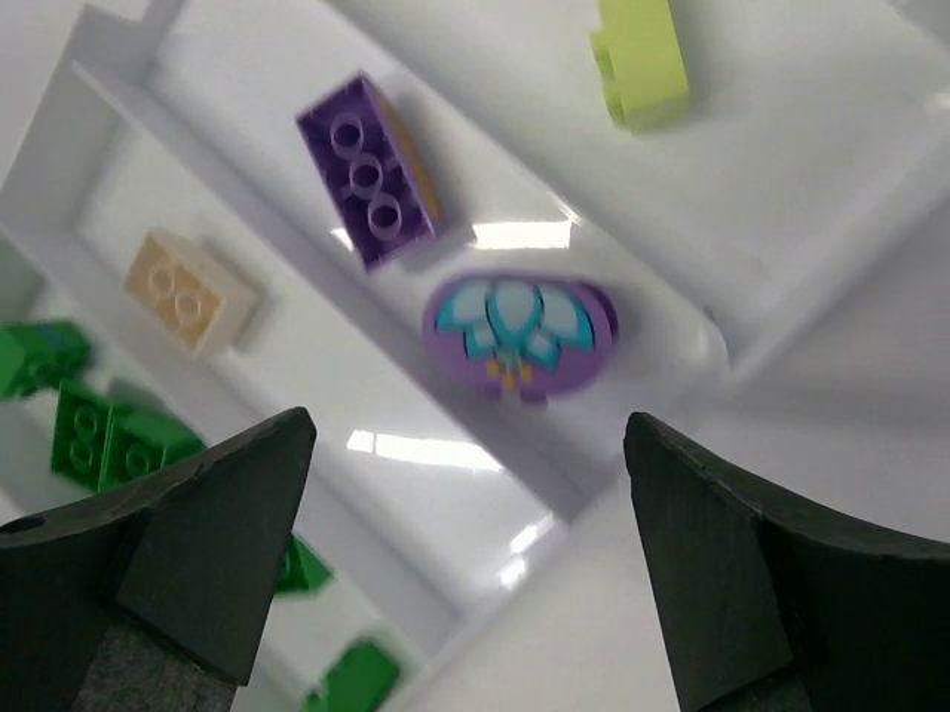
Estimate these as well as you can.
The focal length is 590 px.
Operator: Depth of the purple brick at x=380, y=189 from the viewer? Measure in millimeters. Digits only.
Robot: 205
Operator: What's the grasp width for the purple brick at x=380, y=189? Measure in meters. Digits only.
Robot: 0.034
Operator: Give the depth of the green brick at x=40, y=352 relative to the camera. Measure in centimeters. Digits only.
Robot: 26.1
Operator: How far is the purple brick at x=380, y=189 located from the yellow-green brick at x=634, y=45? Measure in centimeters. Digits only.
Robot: 9.4
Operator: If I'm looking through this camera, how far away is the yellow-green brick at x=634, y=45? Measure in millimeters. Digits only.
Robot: 168
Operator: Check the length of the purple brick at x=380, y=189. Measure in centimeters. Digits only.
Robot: 6.0
